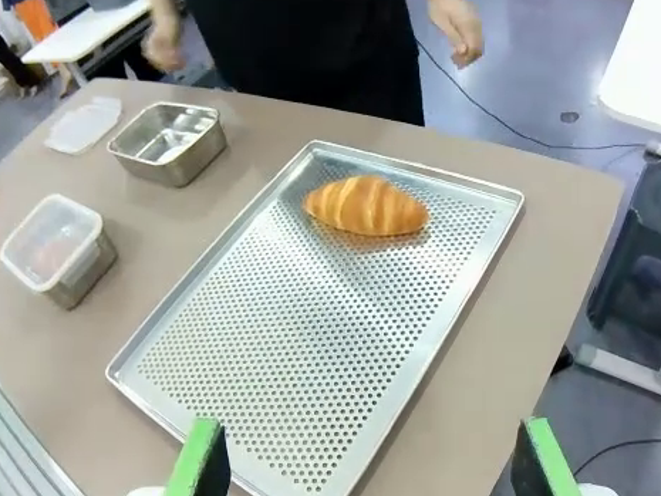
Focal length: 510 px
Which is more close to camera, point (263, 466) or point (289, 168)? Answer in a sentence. Of point (263, 466) and point (289, 168), nearest the camera position is point (263, 466).
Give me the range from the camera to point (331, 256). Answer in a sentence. From the lens, point (331, 256) is about 0.560 m away.
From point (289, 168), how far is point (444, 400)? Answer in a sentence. The distance from point (289, 168) to point (444, 400) is 0.374 m.
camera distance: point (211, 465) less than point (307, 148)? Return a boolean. true
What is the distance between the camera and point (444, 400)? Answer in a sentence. Point (444, 400) sits 0.421 m from the camera.
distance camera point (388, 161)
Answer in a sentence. The distance between the lens and point (388, 161) is 0.629 m.
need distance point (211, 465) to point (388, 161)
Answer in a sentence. From point (211, 465) to point (388, 161) it is 0.550 m.
